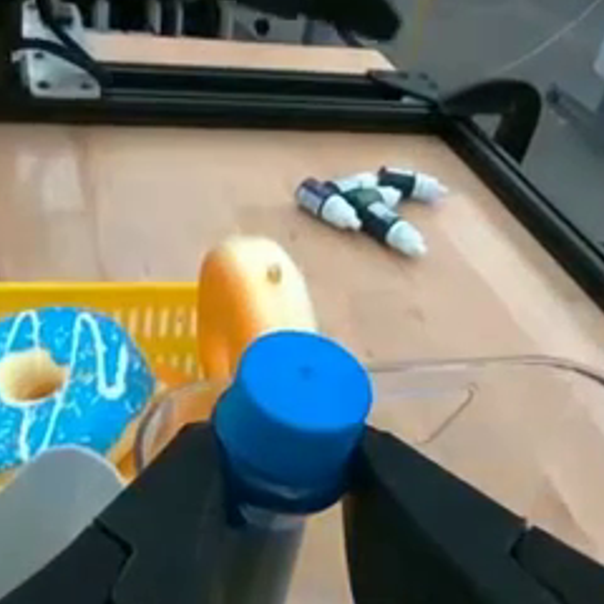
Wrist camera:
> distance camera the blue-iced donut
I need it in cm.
Approximately 30.3 centimeters
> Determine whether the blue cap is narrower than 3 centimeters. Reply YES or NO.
YES
